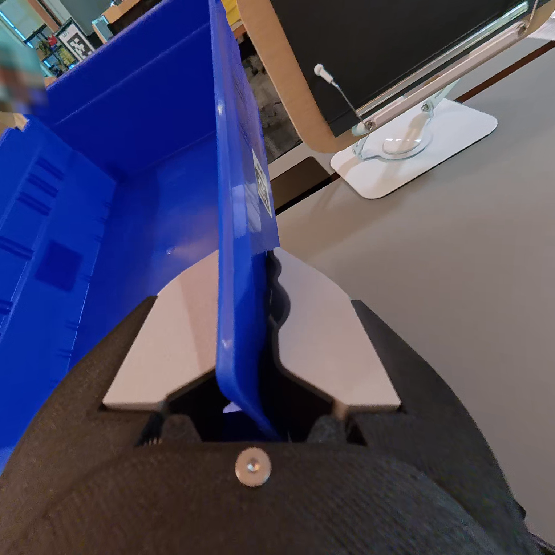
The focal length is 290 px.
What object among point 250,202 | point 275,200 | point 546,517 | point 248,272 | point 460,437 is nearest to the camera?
point 460,437

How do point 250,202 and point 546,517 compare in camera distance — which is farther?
point 546,517

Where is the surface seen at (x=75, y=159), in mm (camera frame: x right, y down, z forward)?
(-203, -118, 275)

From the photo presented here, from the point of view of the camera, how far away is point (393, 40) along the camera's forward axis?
13.43 inches

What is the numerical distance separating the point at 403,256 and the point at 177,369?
398 millimetres

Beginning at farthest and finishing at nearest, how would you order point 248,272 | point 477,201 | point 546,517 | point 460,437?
point 477,201 > point 546,517 > point 248,272 > point 460,437

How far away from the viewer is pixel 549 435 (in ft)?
0.885

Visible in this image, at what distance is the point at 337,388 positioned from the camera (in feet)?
0.226

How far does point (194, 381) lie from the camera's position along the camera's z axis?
0.068 m

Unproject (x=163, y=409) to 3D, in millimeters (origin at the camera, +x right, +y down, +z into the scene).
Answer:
(-25, 28, 63)

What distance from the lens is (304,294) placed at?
0.316 feet

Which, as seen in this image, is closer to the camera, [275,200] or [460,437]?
[460,437]

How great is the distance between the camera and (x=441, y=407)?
0.066 meters

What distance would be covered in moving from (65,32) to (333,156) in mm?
2420

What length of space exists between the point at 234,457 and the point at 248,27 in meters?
0.424

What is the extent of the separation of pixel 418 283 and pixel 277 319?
0.336m

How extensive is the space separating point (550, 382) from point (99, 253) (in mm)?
435

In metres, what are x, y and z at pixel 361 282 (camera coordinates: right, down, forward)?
(0.115, 0.006, 0.418)

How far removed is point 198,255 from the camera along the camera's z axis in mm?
221

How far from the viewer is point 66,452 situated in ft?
0.178

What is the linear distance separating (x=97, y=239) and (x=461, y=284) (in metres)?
0.406

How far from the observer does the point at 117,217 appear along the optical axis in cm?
28.5

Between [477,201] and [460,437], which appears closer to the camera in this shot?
[460,437]
